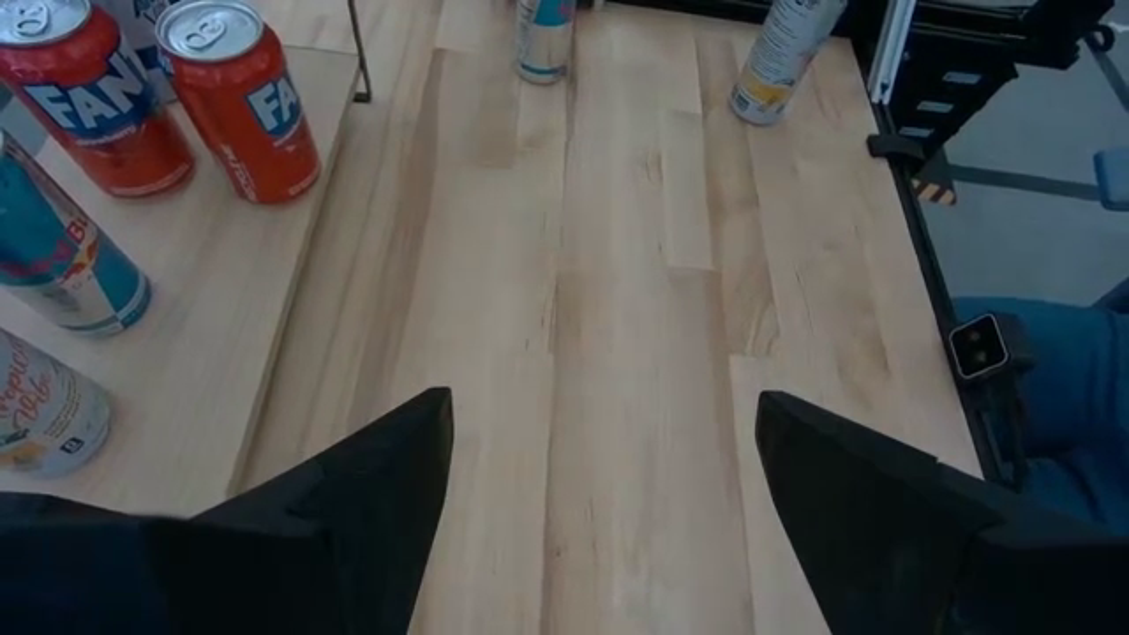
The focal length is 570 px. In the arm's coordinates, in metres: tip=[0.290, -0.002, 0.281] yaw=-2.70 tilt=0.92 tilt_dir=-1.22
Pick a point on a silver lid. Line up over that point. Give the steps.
Silver lid: at (209, 32)
Where the gripper would land: (534, 603)
Offset right in the picture ≈ -0.205 m
Offset up in the picture ≈ 0.271 m
Picture right, in the arm's axes = (cos(yaw), sin(yaw)) = (cos(-2.70), sin(-2.70)) = (-0.904, -0.427)
Picture up, in the arm's axes = (-sin(yaw), cos(yaw)) = (0.427, -0.904)
Move = offset right × picture right + offset up × picture up = -0.205 × (-0.904, -0.427) + 0.271 × (0.427, -0.904) = (0.301, -0.157) m
New position = tip + move = (0.290, -0.002) + (0.301, -0.157) = (0.591, -0.159) m
Distance to move = √(0.301² + (-0.157)²) = 0.339 m
Lined up to begin with (within 0.02 m)? 0.339 ≥ 0.02, so no
